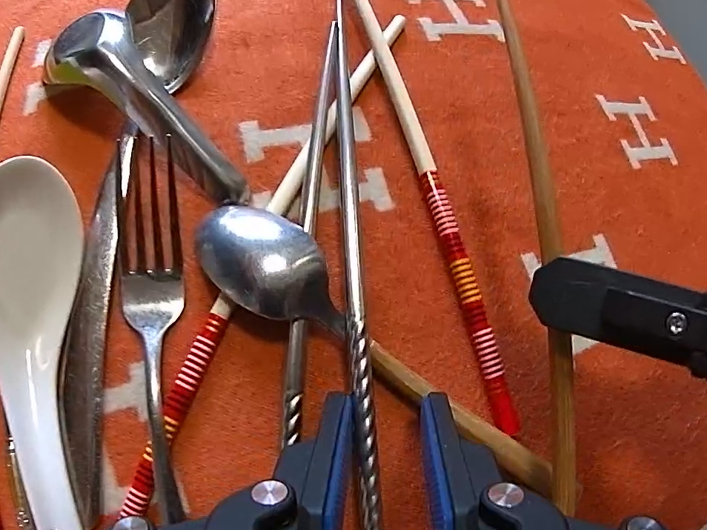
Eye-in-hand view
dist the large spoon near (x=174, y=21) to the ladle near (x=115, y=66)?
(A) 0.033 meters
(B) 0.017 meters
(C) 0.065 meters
(A) 0.033 meters
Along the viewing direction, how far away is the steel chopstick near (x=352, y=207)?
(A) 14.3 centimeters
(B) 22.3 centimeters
(A) 14.3 centimeters
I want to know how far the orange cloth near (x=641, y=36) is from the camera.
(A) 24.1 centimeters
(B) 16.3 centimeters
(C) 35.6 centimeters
(A) 24.1 centimeters
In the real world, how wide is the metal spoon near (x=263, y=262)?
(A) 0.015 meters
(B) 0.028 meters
(B) 0.028 meters
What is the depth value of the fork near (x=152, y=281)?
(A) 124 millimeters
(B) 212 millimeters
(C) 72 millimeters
(A) 124 millimeters
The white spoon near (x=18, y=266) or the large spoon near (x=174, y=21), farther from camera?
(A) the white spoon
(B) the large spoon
(B) the large spoon
